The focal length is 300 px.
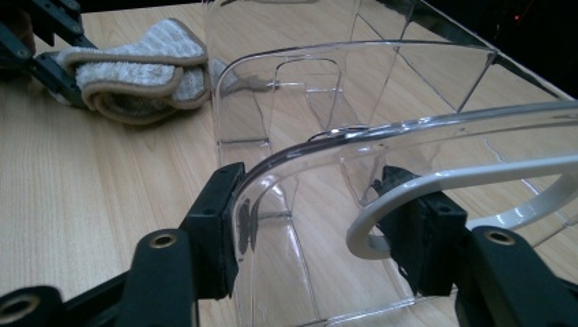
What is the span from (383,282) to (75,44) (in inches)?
12.14

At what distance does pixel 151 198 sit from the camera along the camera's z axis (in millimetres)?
218

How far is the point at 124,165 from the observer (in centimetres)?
23.7

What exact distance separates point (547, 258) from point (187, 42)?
345 millimetres

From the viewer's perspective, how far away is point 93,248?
0.19m

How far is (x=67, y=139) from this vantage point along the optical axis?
0.25 meters

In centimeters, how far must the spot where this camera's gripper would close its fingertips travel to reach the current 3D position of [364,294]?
11.1

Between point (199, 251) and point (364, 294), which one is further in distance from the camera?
point (364, 294)

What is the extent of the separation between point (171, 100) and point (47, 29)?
126 millimetres

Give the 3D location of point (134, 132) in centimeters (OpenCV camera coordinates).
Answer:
(-13.8, -2.7, 26.4)

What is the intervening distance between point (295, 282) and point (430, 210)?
0.13 meters

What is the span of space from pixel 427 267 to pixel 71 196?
23.6 cm

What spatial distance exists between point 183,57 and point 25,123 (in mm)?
150

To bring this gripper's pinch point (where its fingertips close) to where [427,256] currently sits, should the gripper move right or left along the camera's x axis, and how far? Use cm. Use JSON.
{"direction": "right", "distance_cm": 2.6}

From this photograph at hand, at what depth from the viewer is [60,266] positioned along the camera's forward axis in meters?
0.18

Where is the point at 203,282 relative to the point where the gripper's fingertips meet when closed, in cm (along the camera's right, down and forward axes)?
(-3.0, 2.3, -3.8)

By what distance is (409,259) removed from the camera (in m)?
0.08

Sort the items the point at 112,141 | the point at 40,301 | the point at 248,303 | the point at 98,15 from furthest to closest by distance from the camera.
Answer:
1. the point at 98,15
2. the point at 112,141
3. the point at 248,303
4. the point at 40,301

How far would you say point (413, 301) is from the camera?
0.602ft

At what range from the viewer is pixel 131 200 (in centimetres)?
21.5

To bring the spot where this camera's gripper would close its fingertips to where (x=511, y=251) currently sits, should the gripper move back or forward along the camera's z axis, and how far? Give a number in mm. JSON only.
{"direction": "back", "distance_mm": 51}

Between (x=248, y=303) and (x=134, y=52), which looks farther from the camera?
(x=134, y=52)

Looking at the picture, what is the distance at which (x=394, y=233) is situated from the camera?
9.0cm

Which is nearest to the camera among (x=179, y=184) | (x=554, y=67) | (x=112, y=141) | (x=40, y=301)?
(x=40, y=301)

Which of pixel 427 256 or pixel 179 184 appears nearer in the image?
pixel 427 256

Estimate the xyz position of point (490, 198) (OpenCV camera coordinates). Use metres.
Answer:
(0.171, 0.030, 0.249)

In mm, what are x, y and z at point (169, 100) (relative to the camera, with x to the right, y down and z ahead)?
(-105, -56, 261)
